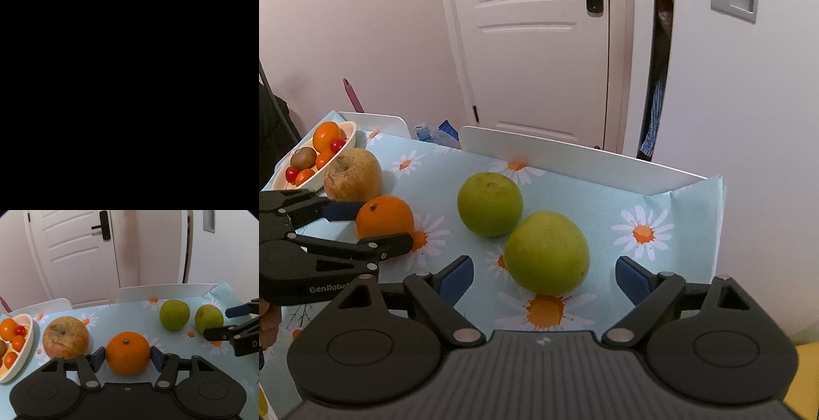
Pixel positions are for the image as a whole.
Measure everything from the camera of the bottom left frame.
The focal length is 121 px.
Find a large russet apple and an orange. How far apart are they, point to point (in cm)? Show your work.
Large russet apple: pixel (65, 337), depth ~ 13.7 cm
Orange: pixel (128, 353), depth ~ 12.4 cm
Offset in the image plane ~ 7.9 cm
Depth offset = 13.7 - 12.4 = 1.3 cm
Straight-line distance = sqrt(offset in the image plane**2 + depth offset**2) = sqrt(7.9**2 + 1.3**2) = 8.0 cm
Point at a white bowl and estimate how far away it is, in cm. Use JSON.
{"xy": [30, 337], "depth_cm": 17.3}
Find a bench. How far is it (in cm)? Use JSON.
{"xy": [123, 321], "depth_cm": 22.5}
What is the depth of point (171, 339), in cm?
18.8
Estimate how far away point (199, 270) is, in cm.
28.9
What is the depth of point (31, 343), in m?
0.178
